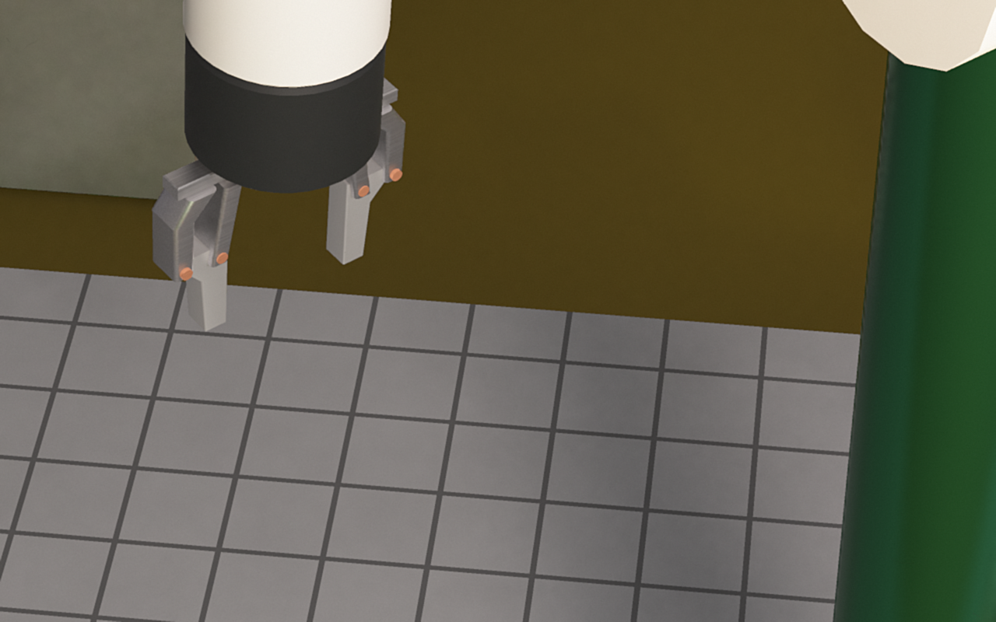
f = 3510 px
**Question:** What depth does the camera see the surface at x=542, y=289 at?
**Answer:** About 2.52 metres.

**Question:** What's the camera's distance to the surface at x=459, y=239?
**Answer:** About 2.56 metres.

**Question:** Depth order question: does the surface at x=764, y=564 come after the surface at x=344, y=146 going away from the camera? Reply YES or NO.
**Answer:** YES.

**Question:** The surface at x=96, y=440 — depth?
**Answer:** About 1.48 metres.

